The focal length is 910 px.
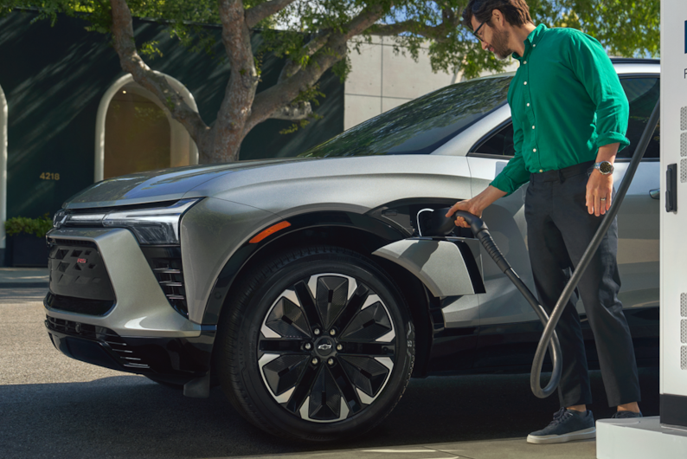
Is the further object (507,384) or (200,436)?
(507,384)

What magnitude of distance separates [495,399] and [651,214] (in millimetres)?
1612

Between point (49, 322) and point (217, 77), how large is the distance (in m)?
17.8

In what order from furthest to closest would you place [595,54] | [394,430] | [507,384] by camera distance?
[507,384]
[394,430]
[595,54]

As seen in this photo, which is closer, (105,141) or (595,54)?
(595,54)

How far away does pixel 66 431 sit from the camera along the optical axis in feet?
14.9

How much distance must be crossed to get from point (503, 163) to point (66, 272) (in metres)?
2.16

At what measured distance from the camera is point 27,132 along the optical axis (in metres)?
20.0

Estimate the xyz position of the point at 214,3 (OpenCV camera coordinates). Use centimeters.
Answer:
(-315, -549, 2209)

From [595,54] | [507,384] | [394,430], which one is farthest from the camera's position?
[507,384]

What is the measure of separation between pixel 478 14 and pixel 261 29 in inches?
611

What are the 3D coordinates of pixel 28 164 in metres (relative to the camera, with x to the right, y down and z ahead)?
(-6.88, -1.41, 19.97)

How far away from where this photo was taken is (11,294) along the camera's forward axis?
43.8 ft

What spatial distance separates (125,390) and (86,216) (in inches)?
68.6

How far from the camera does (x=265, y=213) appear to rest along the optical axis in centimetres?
394

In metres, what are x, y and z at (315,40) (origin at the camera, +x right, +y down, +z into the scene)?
(-0.54, -3.64, 17.43)

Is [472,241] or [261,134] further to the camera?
[261,134]

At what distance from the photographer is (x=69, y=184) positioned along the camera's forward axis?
20.3 meters

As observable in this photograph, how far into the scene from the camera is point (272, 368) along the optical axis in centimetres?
395

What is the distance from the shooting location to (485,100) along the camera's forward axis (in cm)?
479

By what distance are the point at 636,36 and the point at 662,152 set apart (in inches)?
669

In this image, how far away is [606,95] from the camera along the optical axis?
377 cm

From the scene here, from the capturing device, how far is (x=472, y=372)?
4.31 m
